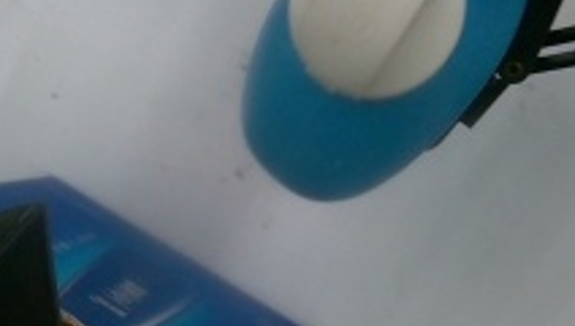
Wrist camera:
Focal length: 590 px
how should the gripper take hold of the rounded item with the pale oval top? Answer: Gently, by its opposite sides
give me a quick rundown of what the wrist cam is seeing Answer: A rounded blue object with a whitish oval top sits at the top of the view on a pale surface, with black mechanical parts beside it on the right. A glossy blue printed item fills the lower left, with something dark in front of it at the edge. The picture is rather blurry.
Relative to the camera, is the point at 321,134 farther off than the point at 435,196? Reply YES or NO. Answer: NO
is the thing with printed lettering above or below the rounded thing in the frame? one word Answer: Below
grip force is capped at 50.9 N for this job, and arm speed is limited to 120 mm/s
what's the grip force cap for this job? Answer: The grip force cap is 50.9 N.
